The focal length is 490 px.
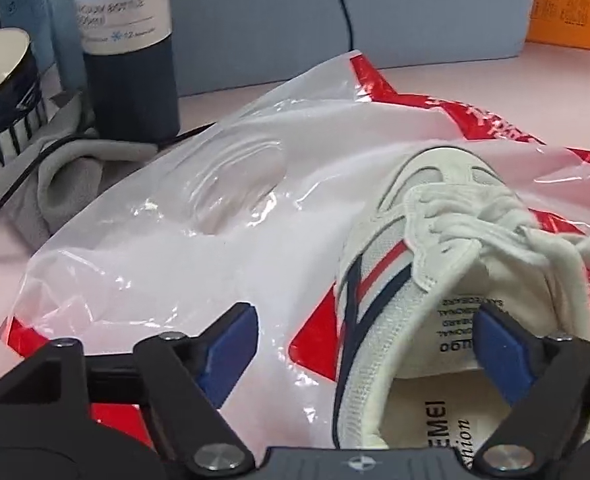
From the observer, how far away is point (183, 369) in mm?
92

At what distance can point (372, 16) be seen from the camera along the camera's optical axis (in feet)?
1.335

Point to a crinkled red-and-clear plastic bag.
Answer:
[204, 227]

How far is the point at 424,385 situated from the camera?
166 millimetres

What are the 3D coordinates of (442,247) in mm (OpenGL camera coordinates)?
(48, -3, -157)

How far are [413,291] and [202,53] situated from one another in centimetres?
31.8

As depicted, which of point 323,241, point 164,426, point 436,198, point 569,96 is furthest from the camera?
point 569,96

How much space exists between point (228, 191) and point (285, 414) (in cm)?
13.4

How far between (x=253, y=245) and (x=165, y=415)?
196 millimetres

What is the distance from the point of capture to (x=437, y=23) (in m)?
0.429

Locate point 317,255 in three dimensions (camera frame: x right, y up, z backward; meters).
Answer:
(0.012, -0.008, -0.264)

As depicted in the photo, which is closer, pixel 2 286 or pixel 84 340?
pixel 84 340

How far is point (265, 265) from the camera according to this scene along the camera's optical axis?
26.0cm

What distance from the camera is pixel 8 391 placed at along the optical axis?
7.9 cm

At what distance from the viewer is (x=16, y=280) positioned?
255 millimetres

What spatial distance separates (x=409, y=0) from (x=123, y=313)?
0.364 meters

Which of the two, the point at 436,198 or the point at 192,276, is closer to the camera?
the point at 436,198

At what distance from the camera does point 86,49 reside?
296mm
